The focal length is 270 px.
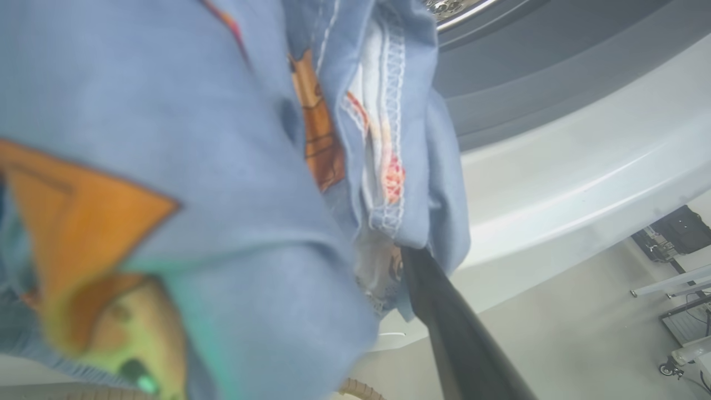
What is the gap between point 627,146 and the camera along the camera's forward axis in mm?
127

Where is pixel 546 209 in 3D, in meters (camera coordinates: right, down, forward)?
(0.105, -0.003, 0.149)

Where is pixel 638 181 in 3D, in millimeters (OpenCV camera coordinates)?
(148, -18, 137)

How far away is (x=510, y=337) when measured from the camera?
581 millimetres

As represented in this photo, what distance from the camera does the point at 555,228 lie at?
151 millimetres

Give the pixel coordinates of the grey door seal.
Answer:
(555, 55)

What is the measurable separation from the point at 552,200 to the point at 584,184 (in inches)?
0.68

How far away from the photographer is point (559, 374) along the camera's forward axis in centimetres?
57.4

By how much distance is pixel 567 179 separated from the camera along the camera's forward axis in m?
0.139

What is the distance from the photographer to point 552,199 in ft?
0.482

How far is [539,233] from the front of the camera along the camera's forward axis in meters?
0.152

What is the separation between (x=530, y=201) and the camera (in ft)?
0.479
